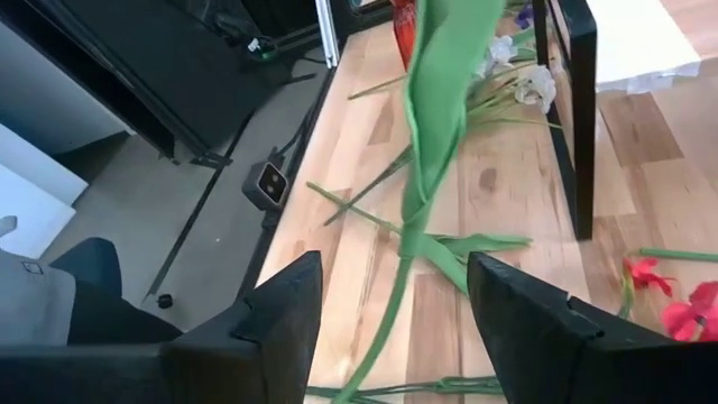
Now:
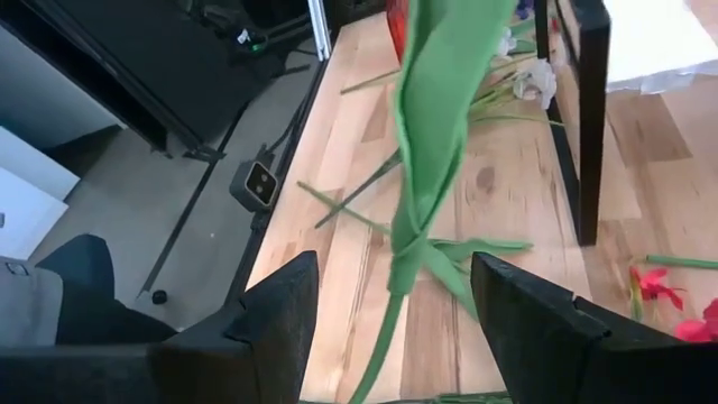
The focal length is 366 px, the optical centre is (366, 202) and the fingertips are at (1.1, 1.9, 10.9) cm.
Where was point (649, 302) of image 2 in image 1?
[640, 290]
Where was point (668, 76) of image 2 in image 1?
[651, 78]
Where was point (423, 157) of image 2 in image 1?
[433, 138]
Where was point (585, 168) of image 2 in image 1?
[579, 164]
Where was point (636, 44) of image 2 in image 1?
[623, 49]
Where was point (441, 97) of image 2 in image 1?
[448, 86]
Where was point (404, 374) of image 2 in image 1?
[409, 360]
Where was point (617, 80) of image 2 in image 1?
[605, 81]
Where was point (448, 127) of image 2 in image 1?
[449, 109]
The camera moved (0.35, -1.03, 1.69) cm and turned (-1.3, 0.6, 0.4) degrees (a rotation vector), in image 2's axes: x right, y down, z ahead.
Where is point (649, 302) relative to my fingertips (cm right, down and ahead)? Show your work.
Same point in image 1: (640, 290)
Lens distortion: small
Corrected for the turn = (640, 290) rotated by (1.3, -0.6, -0.4) degrees = (633, 279)
Shift in y = 279 - 302 = -23 px
Pixels from centre = 279 - 202 = 77 px
Depth = (focal length × move down - pixels from centre × move ahead) / shift = (366 × (-1.03) - 77 × 1.69) / (-23) = (-376.98 - 130.13) / (-23) = -507.11 / (-23) = 22.0 cm
Right of the camera ≈ 17.2 cm
Down from the camera ≈ 6.1 cm
From the fingertips = (right, down, depth) - fingertips = (17.2, 6.1, 22.0) - (1.1, 1.9, 10.9) = (16.1, 4.2, 11.1) cm
If I closed now, would that point be between the fingertips? no
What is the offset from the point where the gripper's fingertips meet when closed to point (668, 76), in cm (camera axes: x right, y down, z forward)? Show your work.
Same point in image 1: (651, 78)
Lens distortion: small
Corrected for the turn = (651, 78) rotated by (1.3, -0.6, -0.4) degrees = (646, 68)
Shift in x = 646 - 668 = -22 px
Pixels from centre = 646 - 366 = 280 px
Depth = (focal length × move right - pixels from centre × move ahead) / shift = (366 × 0.35 - 280 × 1.69) / (-22) = (128.1 - 473.2) / (-22) = -345.1 / (-22) = 15.7 cm
Right of the camera ≈ 13.1 cm
Down from the camera ≈ -5.5 cm
From the fingertips = (right, down, depth) - fingertips = (13.1, -5.5, 15.7) - (1.1, 1.9, 10.9) = (12.0, -7.4, 4.8) cm
If I closed now, would that point be between the fingertips? no
